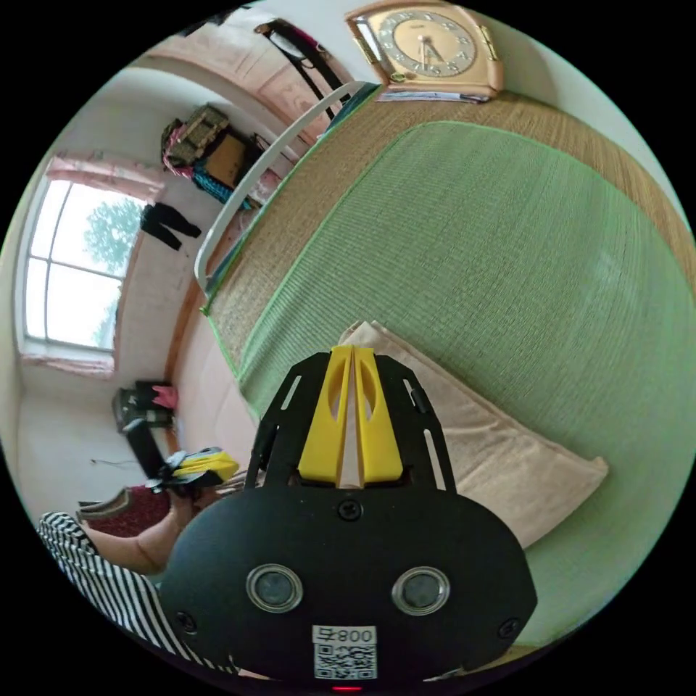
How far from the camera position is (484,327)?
0.223 metres

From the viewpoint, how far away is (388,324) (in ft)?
0.948

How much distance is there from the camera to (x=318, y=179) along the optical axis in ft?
1.411

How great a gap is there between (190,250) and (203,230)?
0.381 meters

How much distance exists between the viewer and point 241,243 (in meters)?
0.559

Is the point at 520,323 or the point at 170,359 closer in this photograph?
the point at 520,323

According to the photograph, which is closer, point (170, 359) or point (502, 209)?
point (502, 209)

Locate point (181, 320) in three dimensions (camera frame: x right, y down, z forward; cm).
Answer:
(-309.5, -64.3, 296.7)

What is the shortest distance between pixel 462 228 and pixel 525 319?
162 mm

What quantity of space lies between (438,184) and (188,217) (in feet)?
11.820

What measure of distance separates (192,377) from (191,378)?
0.036 meters

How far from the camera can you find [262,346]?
16.73 inches

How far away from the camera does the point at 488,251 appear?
0.735ft

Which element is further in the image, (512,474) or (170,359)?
(170,359)

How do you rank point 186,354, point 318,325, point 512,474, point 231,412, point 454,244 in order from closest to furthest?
point 512,474
point 454,244
point 318,325
point 231,412
point 186,354

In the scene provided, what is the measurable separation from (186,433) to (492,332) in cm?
416.1

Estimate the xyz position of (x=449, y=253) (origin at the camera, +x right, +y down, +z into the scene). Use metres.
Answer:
(0.147, -0.147, 0.252)

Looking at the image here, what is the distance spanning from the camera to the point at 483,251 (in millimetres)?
227

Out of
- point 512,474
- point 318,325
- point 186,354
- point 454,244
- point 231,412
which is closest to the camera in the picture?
point 512,474

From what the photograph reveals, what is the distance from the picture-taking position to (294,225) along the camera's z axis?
44.0 centimetres

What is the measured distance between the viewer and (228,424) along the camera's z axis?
1.973m

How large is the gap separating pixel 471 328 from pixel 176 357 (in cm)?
473.8

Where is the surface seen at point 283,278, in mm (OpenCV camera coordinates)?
(-149, -173, 426)
